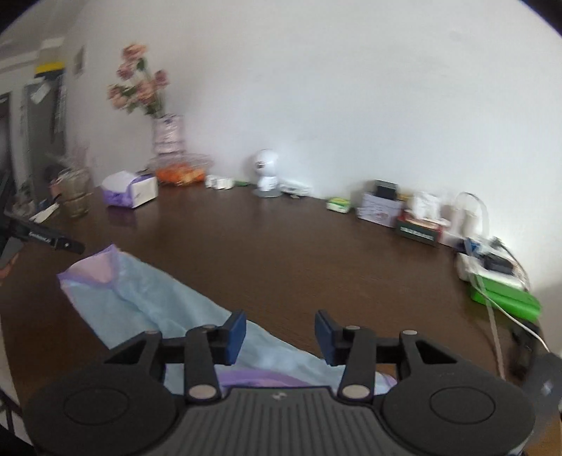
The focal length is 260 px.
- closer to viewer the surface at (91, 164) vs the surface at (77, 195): The surface at (77, 195).
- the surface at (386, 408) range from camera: 1.9 in.
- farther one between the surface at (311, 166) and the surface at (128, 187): The surface at (311, 166).
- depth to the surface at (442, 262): 17.7 in.
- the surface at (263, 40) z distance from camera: 24.0 in.
